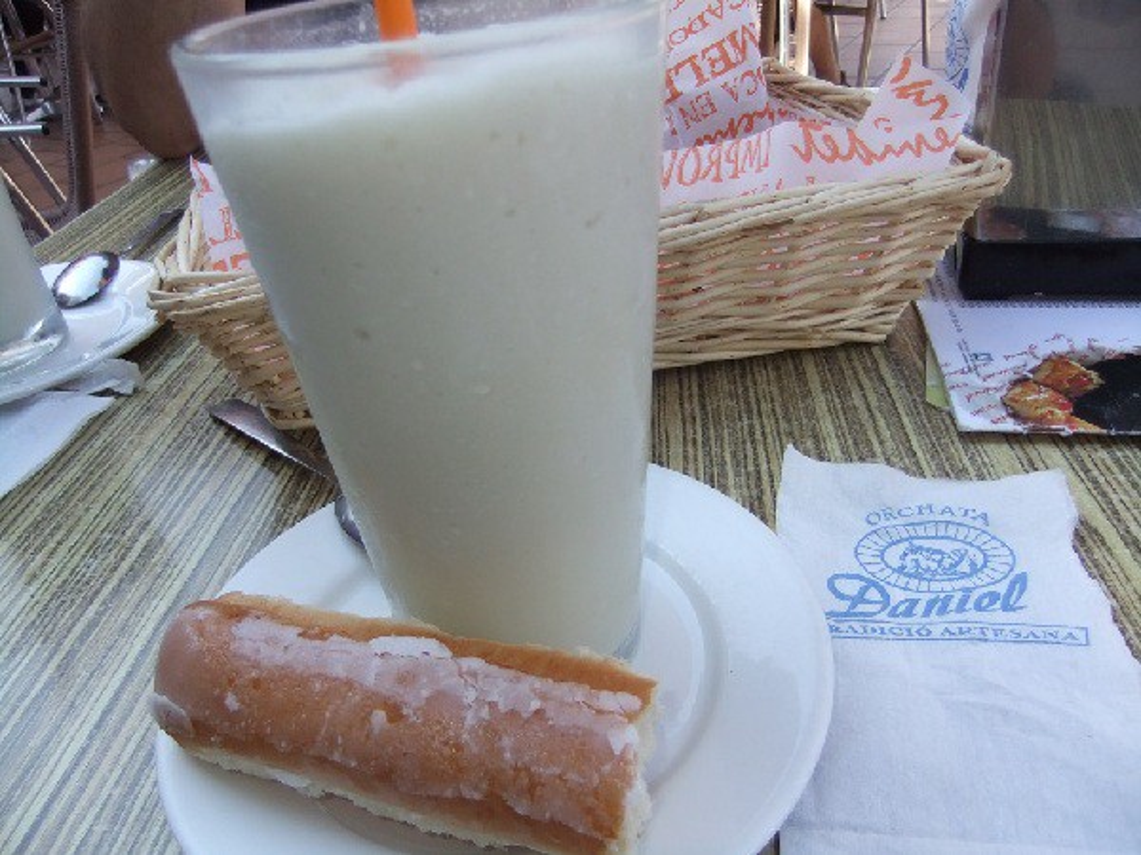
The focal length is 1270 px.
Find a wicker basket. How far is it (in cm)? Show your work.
Pixel: (698, 266)
Opposite edges: (181, 327), (1003, 183)
Size in pixels = √((1003 − 181)² + (327 − 183)²) = 835 px
Real size ≈ 28.0 cm
Depth = focal length × real size / size in pixels = 1270 × 28.0 / 835 = 42.6 cm
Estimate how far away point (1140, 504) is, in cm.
37.4
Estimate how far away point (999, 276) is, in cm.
47.6
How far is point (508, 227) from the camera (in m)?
0.275
